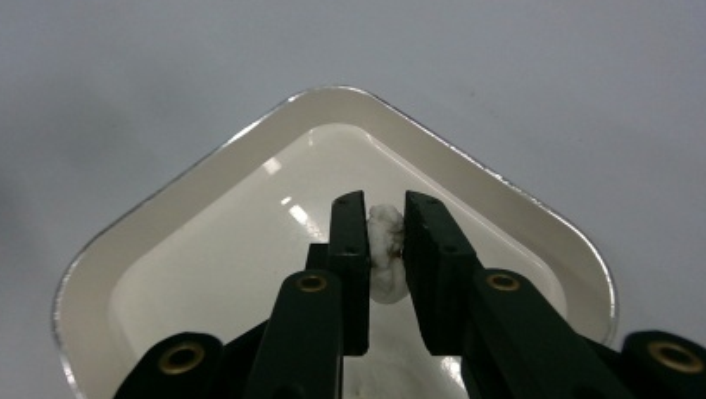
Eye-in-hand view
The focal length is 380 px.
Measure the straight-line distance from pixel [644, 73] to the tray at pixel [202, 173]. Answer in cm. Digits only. 20.8
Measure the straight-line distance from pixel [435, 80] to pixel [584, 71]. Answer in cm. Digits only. 7.1
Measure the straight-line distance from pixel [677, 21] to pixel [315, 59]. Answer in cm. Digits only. 19.0
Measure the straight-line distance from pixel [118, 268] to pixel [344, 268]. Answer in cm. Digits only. 12.0
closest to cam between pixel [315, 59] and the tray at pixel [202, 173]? tray at pixel [202, 173]
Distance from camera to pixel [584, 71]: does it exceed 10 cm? yes
